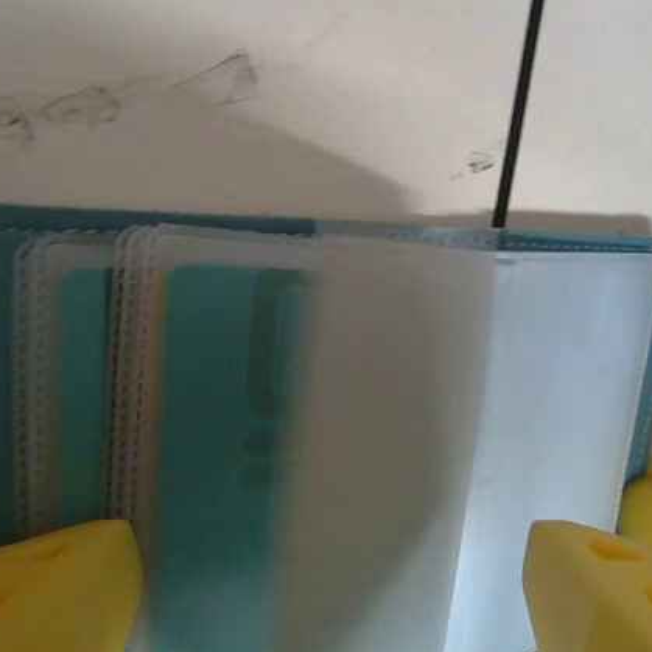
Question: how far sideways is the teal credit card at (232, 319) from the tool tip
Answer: 14 mm to the left, more or less.

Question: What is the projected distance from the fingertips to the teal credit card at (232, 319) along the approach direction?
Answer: Roughly 12 mm.

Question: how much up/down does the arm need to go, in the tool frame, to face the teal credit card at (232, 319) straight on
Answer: A correction of 33 mm up.

